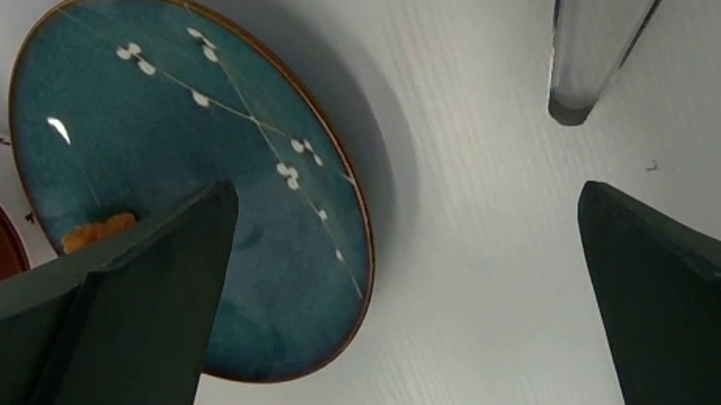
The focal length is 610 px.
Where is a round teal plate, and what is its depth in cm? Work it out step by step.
Pixel: (145, 100)
Edges: (28, 37), (364, 315)
Size in the image = √((364 - 28)² + (315 - 37)²) = 436 px
True size ≈ 20.7 cm
Depth = focal length · true size / size in the image = 610 · 20.7 / 436 = 29.0 cm
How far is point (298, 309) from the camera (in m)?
0.308
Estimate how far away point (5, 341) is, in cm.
6.6
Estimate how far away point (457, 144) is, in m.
0.257
